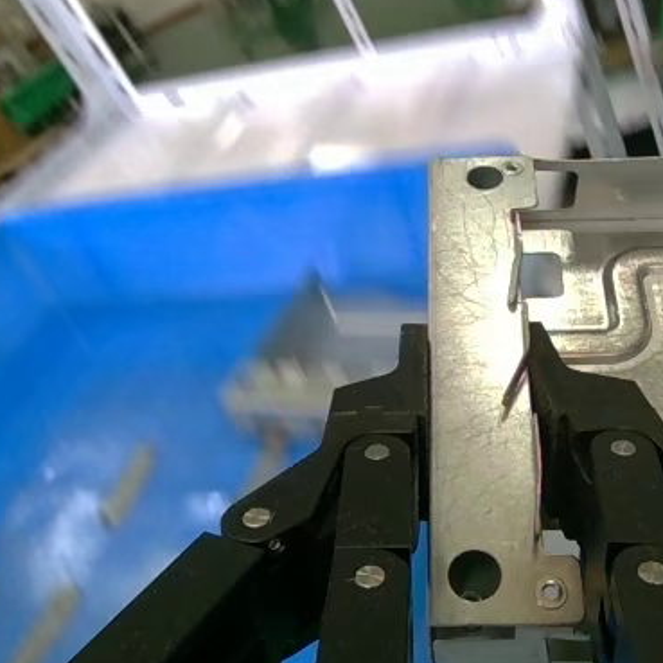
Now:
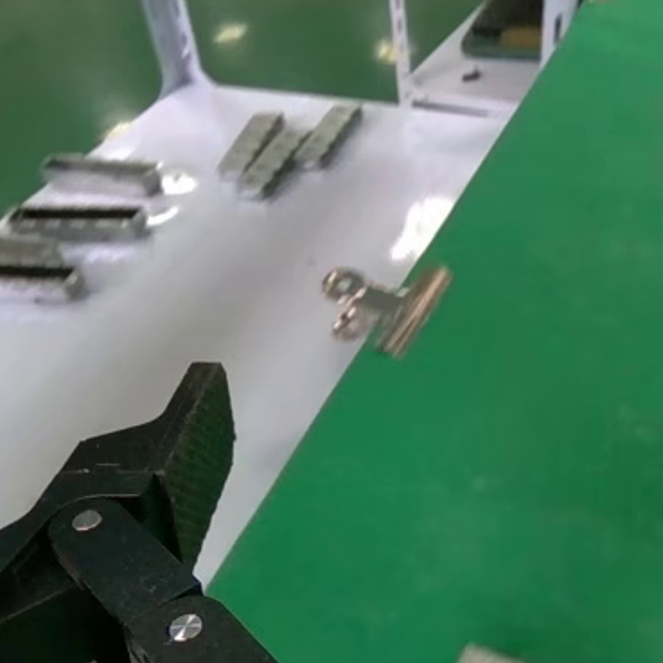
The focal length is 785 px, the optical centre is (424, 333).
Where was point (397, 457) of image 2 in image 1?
out of view
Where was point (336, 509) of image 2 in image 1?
out of view
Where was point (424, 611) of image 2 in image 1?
out of view
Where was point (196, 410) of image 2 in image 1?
on the gripper
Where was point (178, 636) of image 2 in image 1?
on the gripper
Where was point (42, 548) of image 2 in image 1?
on the gripper
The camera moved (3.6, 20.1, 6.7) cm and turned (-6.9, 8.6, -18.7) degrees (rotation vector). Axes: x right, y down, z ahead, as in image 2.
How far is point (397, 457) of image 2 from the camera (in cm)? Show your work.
Match in image 1: out of view, so can't triangulate
Depth ≈ 35.5 cm
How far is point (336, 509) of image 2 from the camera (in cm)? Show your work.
Match in image 1: out of view, so can't triangulate
Depth ≈ 33.6 cm
